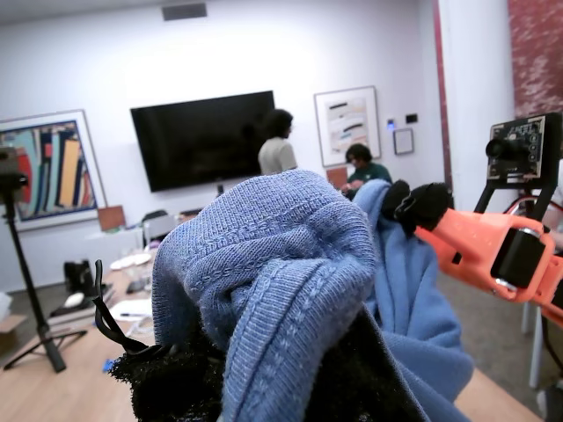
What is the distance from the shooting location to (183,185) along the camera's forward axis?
328.4 cm

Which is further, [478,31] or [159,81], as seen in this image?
[159,81]

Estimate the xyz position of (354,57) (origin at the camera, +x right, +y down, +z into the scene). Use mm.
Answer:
(798, -1651, 3385)

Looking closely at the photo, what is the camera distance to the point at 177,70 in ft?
10.425

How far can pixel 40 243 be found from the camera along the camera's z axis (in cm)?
315.2

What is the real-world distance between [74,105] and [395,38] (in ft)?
11.314

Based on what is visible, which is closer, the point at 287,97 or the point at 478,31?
the point at 478,31

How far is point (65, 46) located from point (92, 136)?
89.1cm

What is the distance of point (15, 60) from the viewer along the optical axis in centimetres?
294.9

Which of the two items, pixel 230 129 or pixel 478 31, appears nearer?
pixel 478 31

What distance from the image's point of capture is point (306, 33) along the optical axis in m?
3.302

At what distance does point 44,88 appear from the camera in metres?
3.024

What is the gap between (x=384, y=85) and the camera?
3453 mm

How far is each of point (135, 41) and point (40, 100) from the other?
1.106 m

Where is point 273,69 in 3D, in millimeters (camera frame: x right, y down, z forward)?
(-101, -1488, 3319)

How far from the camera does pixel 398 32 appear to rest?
3383 millimetres

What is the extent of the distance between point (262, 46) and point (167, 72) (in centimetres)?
103.0

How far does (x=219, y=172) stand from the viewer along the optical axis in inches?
131.63

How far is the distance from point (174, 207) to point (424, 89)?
3.093 metres

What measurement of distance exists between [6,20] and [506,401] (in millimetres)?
4373

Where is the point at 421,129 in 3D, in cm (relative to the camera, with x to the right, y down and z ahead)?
(161.0, -89.9, 355.1)
